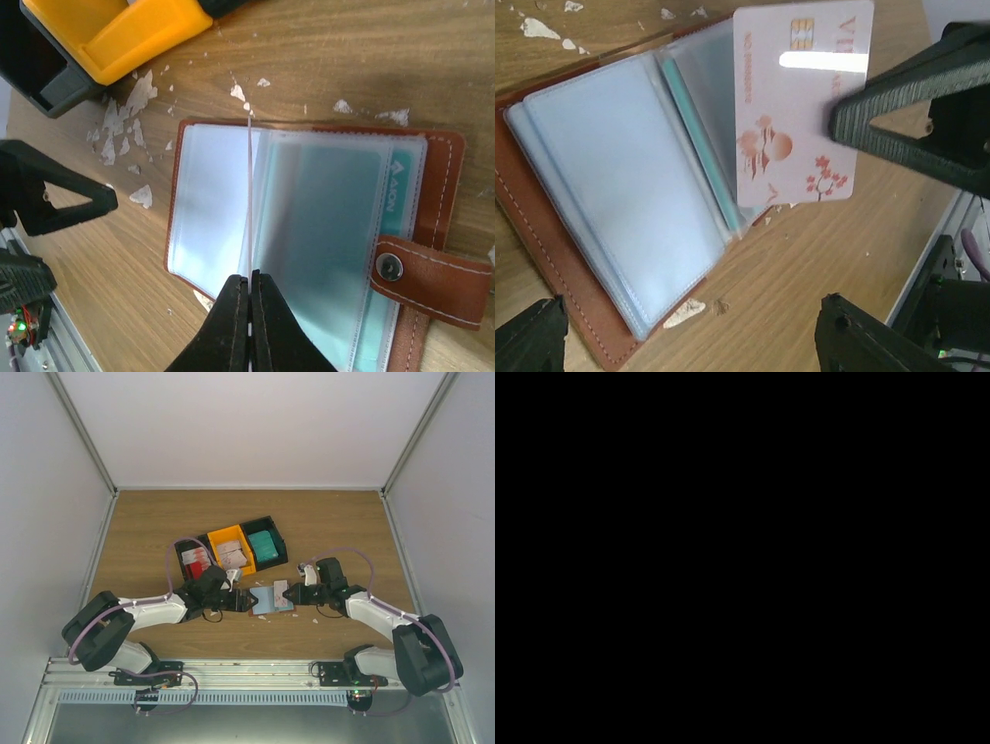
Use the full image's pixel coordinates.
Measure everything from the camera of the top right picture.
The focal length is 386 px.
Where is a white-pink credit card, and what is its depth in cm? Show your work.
Location: (797, 91)
Endpoints: (803, 3), (808, 203)
Span in pixels = √((808 - 803)² + (203 - 3)²) = 200 px
Actual span ≈ 8.4 cm
Distance = focal length × actual span / span in pixels = 386 × 8.4 / 200 = 16.2 cm
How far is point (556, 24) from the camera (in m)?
0.143
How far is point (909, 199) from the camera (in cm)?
37.9
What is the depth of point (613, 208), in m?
0.141
